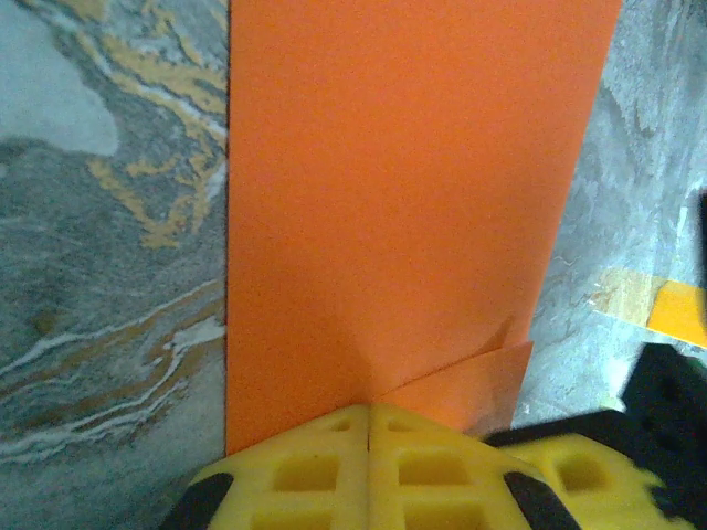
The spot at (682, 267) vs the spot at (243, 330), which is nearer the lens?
the spot at (243, 330)
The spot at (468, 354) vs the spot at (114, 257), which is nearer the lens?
the spot at (114, 257)
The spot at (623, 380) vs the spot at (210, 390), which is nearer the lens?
the spot at (210, 390)
